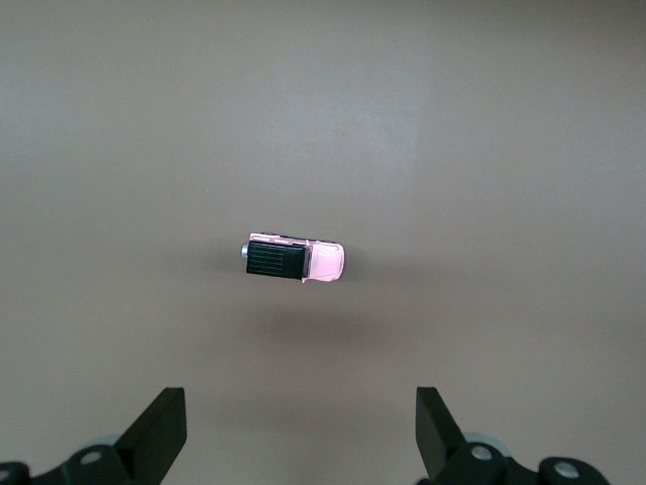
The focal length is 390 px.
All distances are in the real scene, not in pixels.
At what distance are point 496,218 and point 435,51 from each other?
0.228 meters

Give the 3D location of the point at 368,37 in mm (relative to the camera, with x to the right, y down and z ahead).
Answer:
(53, -260, 485)

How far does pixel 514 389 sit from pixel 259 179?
1.517 feet

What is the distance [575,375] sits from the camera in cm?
55.0

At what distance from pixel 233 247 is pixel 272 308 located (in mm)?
100

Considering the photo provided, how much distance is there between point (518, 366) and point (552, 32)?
1.440 ft

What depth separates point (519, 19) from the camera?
18.82 inches

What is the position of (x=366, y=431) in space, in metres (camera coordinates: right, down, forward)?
(0.060, 0.270, 0.570)

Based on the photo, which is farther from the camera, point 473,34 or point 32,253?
point 32,253

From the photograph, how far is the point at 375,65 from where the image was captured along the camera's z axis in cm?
49.0

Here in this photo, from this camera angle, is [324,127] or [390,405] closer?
[324,127]

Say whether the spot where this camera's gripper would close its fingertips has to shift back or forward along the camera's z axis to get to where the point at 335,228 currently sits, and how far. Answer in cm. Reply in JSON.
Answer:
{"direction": "forward", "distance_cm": 36.0}

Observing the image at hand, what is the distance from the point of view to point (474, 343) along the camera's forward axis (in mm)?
545

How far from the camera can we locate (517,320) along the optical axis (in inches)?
21.22

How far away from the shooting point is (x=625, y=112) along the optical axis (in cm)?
49.3

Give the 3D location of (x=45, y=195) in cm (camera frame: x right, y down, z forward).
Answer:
(-37.8, -6.9, 52.3)

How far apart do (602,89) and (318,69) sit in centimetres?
35.9

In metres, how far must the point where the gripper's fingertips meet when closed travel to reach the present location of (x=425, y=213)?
0.396

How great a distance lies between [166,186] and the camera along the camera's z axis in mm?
519

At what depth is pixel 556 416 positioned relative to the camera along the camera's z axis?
56.0 centimetres

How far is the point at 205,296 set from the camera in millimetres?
542

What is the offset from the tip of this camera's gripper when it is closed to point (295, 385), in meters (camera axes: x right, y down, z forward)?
(-0.034, 0.136, 0.396)

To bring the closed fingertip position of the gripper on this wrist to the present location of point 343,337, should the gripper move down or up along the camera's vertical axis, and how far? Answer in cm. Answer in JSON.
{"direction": "down", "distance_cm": 6.5}

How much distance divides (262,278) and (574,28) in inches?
19.90
